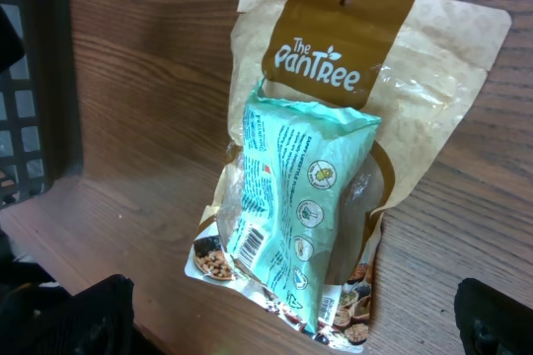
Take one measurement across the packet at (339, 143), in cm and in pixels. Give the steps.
Physical span ~ 12.3 cm
Edges: (230, 93), (418, 179)
Apparent span = sqrt((418 - 230)**2 + (179 - 93)**2) = 207 px
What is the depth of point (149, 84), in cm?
28.4
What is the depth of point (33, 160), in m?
0.33
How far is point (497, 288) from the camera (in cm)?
17.6
